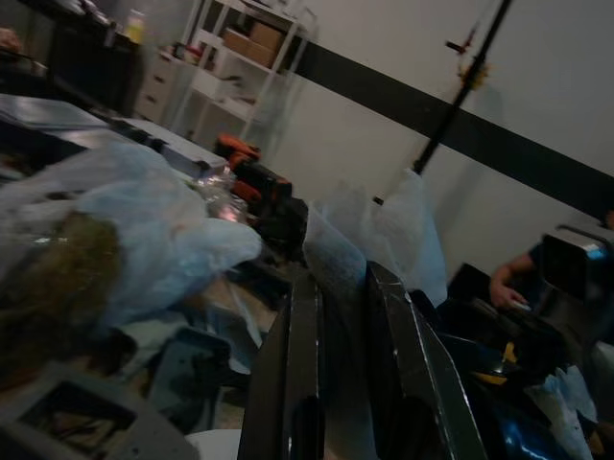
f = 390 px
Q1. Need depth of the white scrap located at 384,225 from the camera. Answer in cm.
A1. About 12.4 centimeters from the camera.

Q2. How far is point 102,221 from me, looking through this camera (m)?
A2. About 0.246 meters.

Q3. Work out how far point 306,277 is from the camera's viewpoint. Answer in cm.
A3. Its depth is about 9.6 centimeters.

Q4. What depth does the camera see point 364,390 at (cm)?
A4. Its depth is about 8.8 centimeters.

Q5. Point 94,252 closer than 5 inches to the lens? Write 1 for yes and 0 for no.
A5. 0

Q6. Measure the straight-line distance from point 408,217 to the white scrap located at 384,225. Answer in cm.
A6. Somewhere around 1.1 centimeters.

